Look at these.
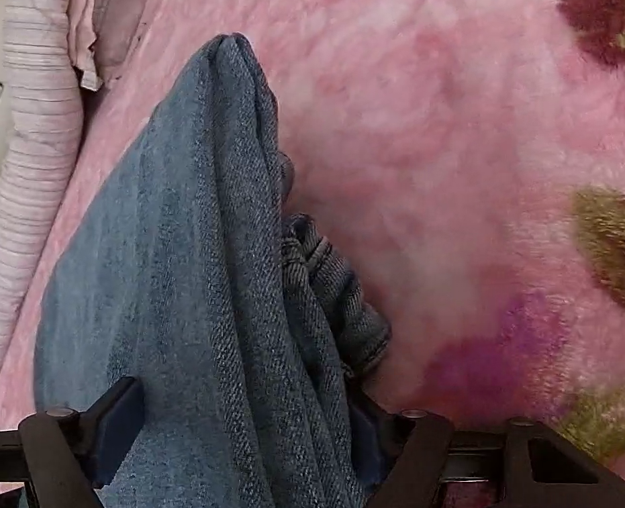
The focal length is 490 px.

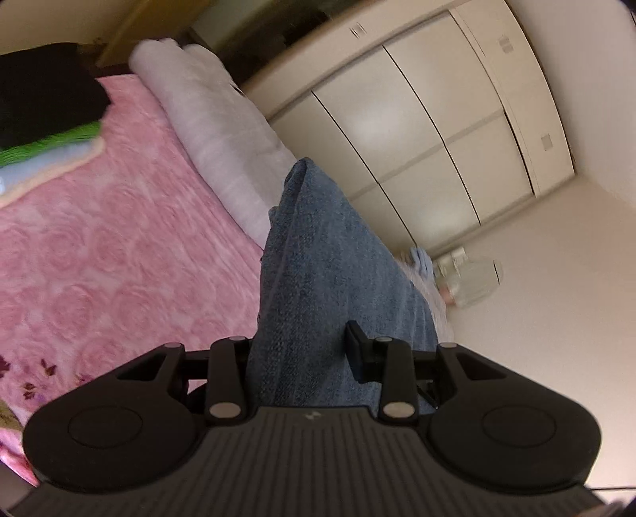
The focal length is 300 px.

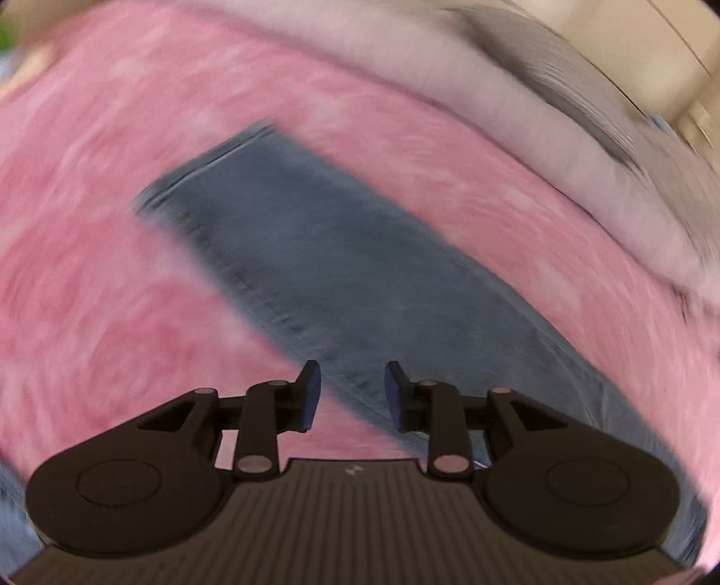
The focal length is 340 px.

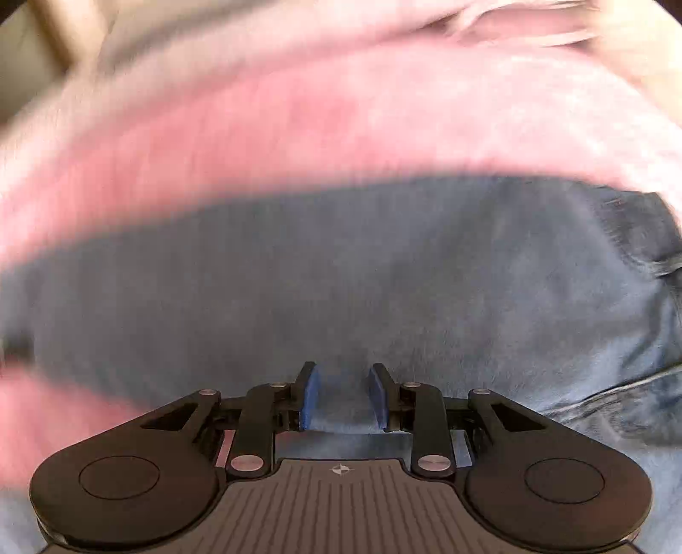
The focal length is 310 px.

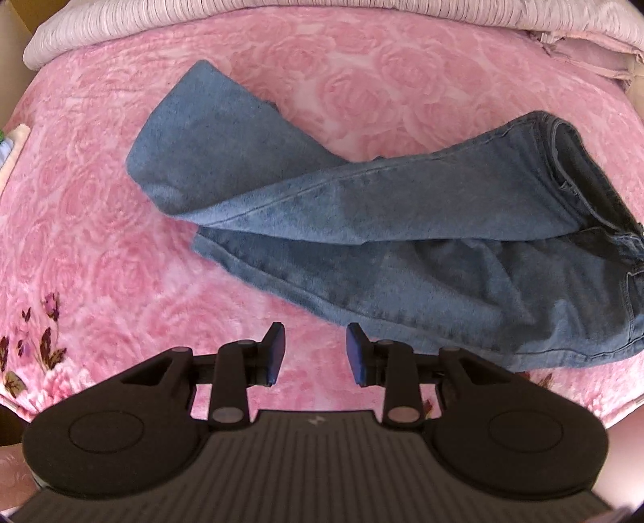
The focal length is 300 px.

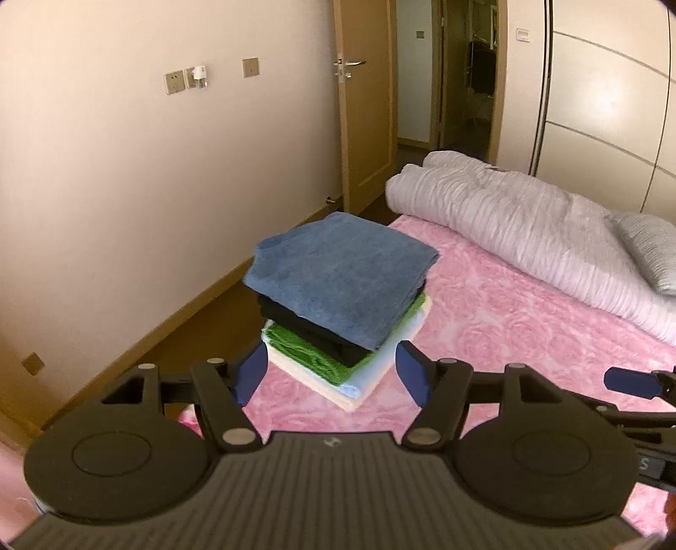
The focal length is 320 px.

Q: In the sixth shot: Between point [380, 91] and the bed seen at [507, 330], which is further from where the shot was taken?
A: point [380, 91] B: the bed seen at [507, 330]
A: A
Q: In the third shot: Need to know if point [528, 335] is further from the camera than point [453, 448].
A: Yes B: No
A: A
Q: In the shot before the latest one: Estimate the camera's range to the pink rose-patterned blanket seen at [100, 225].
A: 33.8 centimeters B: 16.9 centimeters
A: A
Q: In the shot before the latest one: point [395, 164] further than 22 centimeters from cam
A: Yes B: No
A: A
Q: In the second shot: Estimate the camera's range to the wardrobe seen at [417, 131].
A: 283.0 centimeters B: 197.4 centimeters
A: B
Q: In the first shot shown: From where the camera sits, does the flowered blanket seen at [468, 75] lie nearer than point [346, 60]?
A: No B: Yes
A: B
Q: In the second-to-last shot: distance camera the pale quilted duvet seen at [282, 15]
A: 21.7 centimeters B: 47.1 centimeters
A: B
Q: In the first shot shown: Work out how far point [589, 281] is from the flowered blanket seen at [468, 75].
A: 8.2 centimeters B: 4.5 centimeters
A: A
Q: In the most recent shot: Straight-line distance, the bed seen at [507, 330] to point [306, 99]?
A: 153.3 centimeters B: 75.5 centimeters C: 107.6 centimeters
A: A
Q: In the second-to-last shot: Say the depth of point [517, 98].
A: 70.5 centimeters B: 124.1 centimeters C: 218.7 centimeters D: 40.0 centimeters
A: D
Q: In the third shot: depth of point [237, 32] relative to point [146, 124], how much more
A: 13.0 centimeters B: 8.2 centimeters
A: A
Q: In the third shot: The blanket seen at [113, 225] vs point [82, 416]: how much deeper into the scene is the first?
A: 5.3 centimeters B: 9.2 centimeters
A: A
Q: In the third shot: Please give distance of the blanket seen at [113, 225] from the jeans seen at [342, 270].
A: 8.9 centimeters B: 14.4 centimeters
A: B
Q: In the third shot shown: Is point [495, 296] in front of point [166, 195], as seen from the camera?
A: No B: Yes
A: A
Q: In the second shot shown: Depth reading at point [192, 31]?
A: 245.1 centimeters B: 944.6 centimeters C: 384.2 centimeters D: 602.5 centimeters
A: A
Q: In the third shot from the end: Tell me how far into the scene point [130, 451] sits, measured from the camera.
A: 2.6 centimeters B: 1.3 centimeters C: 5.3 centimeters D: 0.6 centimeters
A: C
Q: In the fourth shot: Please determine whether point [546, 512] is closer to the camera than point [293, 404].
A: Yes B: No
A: A
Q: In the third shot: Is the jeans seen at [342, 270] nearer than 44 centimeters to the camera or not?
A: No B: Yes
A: B
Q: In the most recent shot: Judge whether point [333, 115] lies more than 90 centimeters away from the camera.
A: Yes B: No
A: A
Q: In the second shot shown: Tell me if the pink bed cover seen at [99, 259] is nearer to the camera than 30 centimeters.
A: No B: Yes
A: A
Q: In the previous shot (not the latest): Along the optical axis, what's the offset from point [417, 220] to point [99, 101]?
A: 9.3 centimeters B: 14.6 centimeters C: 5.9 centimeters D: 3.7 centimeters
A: B
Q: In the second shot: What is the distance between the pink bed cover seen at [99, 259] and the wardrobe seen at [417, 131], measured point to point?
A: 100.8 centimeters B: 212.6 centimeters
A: B
